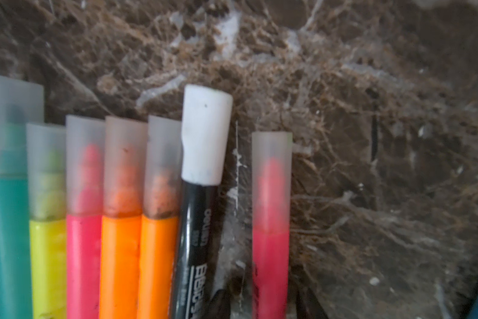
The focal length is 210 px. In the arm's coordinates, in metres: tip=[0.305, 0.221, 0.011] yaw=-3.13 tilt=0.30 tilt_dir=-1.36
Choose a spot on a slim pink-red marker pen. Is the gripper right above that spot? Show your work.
Slim pink-red marker pen: pixel (270, 254)
Going straight down, the gripper lands at: (263, 300)
Offset right in the picture ≈ 0.003 m
Offset up in the picture ≈ 0.028 m
Picture right, in the arm's axes = (cos(yaw), sin(yaw)) = (cos(-3.13), sin(-3.13)) = (-1.000, -0.012)
Picture up, in the arm's axes = (-sin(yaw), cos(yaw)) = (0.012, -1.000)
Move = offset right × picture right + offset up × picture up = 0.003 × (-1.000, -0.012) + 0.028 × (0.012, -1.000) = (-0.003, -0.028) m
Target = tip + move = (0.305, 0.221) + (-0.003, -0.028) = (0.302, 0.193) m
Distance to move = √((-0.003)² + (-0.028)²) = 0.028 m
Lined up (within 0.02 m)? 0.028 ≥ 0.02, so no
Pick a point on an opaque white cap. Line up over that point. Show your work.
Opaque white cap: pixel (207, 137)
Going straight down, the gripper lands at: (263, 300)
Offset right in the picture ≈ -0.020 m
Offset up in the picture ≈ 0.068 m
Picture right, in the arm's axes = (cos(yaw), sin(yaw)) = (cos(-3.13), sin(-3.13)) = (-1.000, -0.012)
Picture up, in the arm's axes = (-sin(yaw), cos(yaw)) = (0.012, -1.000)
Move = offset right × picture right + offset up × picture up = -0.020 × (-1.000, -0.012) + 0.068 × (0.012, -1.000) = (0.021, -0.068) m
Target = tip + move = (0.305, 0.221) + (0.021, -0.068) = (0.326, 0.153) m
Distance to move = √(0.021² + (-0.068)²) = 0.071 m
Lined up before the move (within 0.02 m)? 0.071 ≥ 0.02, so no
